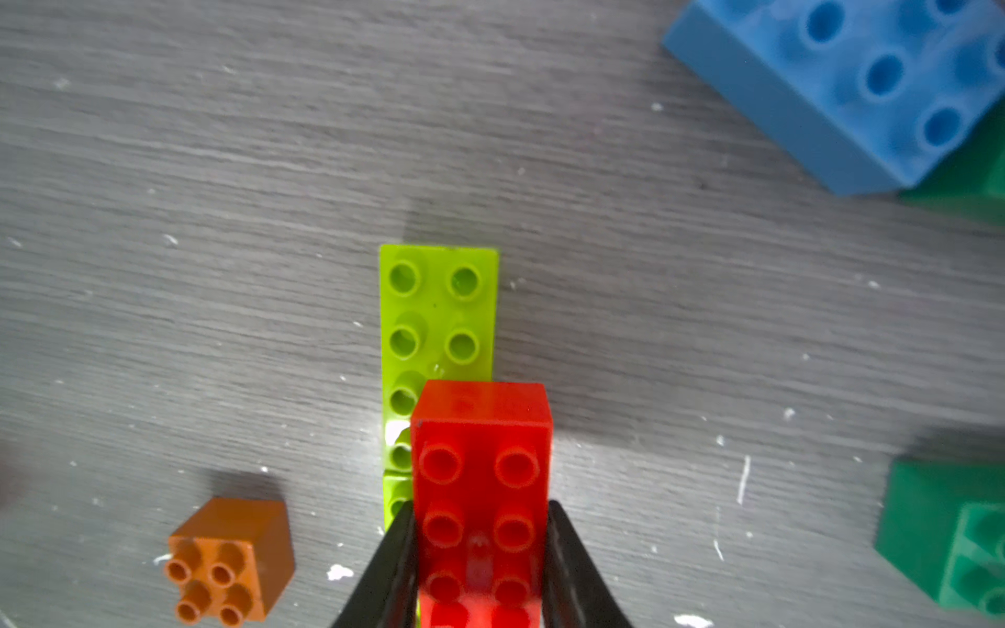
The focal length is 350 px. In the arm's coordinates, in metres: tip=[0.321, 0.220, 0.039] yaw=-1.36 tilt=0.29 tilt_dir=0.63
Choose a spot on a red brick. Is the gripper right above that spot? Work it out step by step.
Red brick: at (481, 467)
Spot straight below the gripper: (486, 517)
Gap right in the image ≈ 0.001 m
Gap up in the image ≈ 0.022 m
Image right, in the arm's axes = (cos(yaw), sin(yaw)) = (cos(-1.36), sin(-1.36)) = (0.209, -0.978)
Image up, in the arm's axes = (-sin(yaw), cos(yaw)) = (0.978, 0.209)
Move = gap right × image right + gap up × image up = 0.001 × (0.209, -0.978) + 0.022 × (0.978, 0.209) = (0.022, 0.004) m
Goal = tip + move = (0.321, 0.220) + (0.022, 0.004) = (0.343, 0.224) m
Length of the move = √(0.022² + 0.004²) = 0.022 m
Lined up (within 0.02 m)? 0.022 ≥ 0.02, so no
